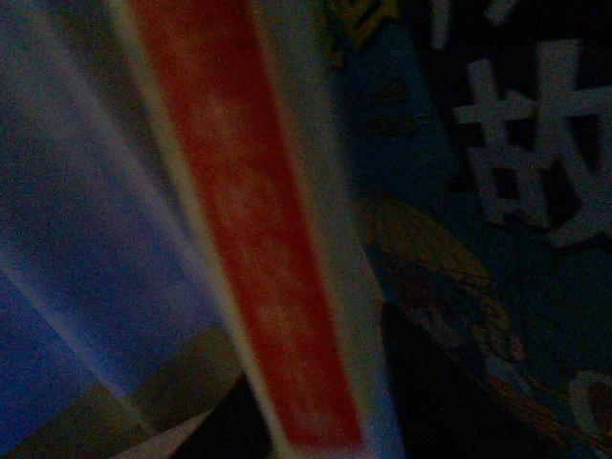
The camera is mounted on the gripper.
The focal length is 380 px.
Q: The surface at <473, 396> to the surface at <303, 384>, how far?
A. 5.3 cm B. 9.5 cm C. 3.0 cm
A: C
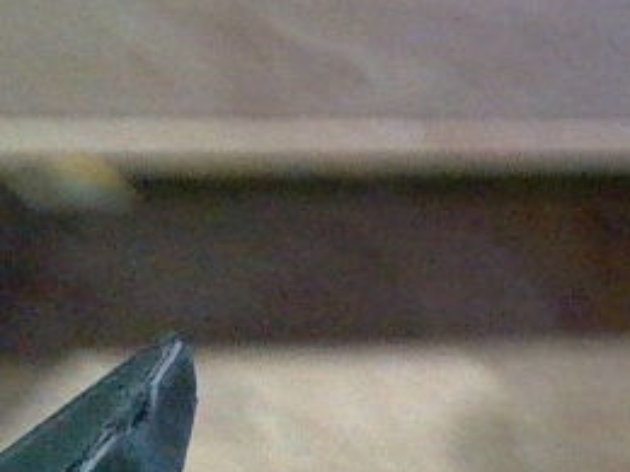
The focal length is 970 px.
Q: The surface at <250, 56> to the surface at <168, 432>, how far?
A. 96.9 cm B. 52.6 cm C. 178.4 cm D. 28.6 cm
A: D
